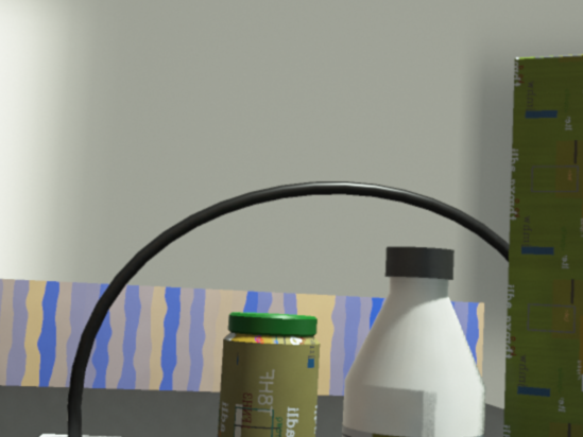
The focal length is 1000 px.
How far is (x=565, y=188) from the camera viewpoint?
0.432 meters

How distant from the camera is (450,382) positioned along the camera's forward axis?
0.409 m

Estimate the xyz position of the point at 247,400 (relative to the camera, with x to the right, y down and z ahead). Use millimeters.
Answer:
(-31, 130, 719)

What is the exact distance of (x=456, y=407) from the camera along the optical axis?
1.339 ft

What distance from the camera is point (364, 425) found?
414 millimetres

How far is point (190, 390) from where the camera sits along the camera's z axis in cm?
168.2

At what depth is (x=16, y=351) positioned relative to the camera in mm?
1640

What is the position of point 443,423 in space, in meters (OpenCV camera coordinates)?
(0.062, 0.083, 0.406)

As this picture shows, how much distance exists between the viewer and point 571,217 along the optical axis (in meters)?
0.429

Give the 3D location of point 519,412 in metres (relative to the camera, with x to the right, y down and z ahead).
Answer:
(0.099, 0.084, 0.432)

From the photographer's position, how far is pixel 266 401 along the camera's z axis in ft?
2.350

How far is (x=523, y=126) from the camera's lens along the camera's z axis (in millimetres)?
443
